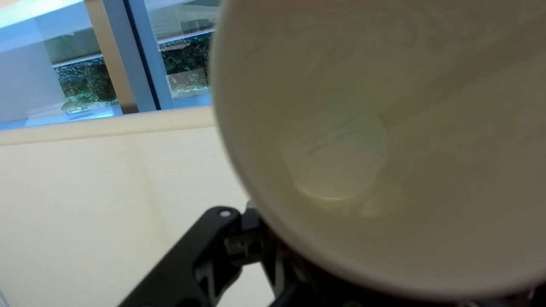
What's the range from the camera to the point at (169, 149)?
25 inches.
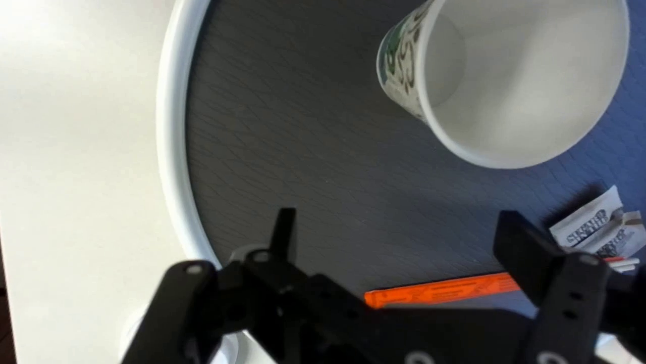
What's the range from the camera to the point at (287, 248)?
5 inches.
